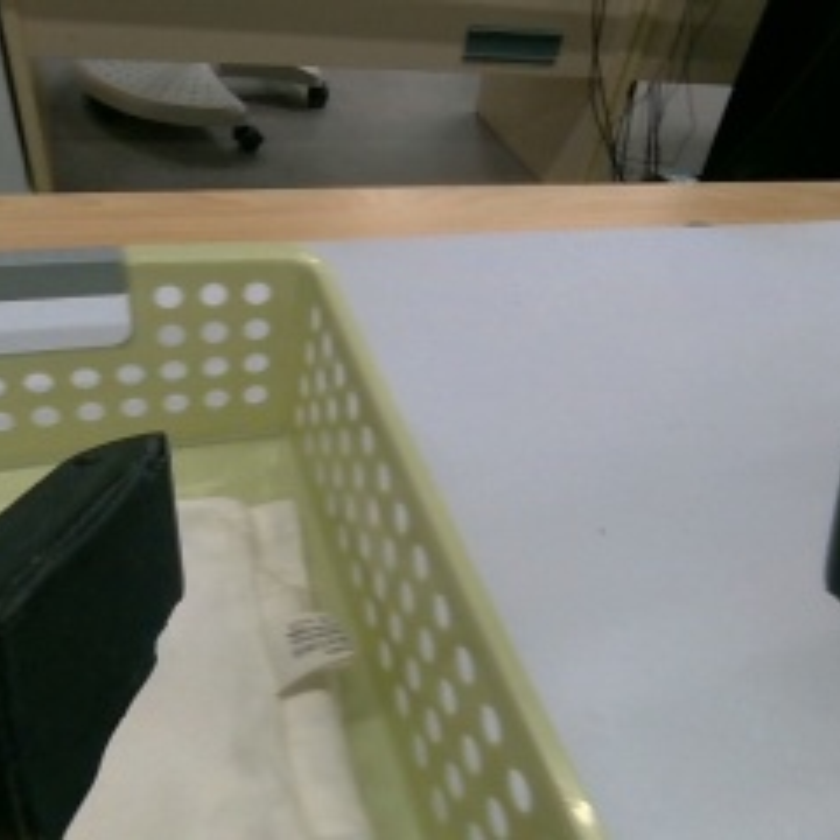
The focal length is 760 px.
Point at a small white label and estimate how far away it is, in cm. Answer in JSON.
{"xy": [316, 649], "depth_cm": 21.7}
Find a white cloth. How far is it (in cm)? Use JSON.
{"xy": [225, 768], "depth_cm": 19.4}
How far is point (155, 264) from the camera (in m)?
0.250
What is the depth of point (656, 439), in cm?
35.6
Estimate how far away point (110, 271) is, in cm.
24.6
